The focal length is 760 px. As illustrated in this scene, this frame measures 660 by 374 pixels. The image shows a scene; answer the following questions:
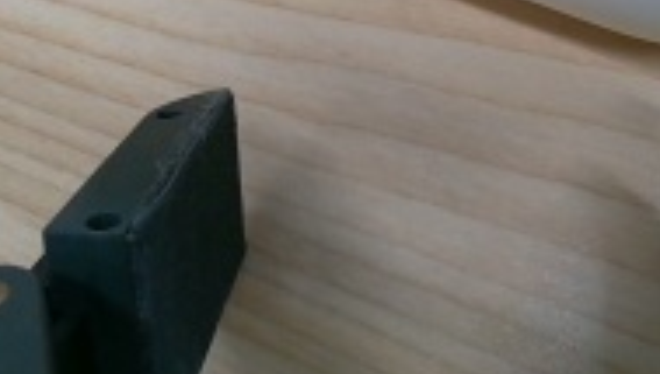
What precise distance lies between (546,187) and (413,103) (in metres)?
0.02

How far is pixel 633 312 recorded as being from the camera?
0.326 feet

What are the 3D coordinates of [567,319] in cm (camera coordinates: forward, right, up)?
(10.0, 3.2, -1.8)

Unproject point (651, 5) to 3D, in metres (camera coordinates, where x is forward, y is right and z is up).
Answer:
(0.098, 0.044, 0.025)

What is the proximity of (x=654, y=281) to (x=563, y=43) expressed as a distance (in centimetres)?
4.0

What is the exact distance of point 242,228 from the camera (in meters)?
0.10

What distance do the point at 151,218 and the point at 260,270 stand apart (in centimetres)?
4.3

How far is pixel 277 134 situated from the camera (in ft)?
0.38

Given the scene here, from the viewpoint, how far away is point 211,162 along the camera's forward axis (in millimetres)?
82

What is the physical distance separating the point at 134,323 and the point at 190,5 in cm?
7.5

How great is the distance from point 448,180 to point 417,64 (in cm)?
2.0

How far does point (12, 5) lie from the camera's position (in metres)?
0.13

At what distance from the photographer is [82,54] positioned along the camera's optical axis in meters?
0.12

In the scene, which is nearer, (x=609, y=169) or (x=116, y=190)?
(x=116, y=190)

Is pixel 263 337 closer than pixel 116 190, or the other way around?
pixel 116 190

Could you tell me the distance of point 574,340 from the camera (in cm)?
9.9

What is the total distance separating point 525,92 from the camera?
114mm

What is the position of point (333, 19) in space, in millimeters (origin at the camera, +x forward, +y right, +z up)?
(123, 1, 27)

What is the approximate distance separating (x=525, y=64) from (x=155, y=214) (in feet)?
0.23

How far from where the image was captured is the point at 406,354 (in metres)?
0.10
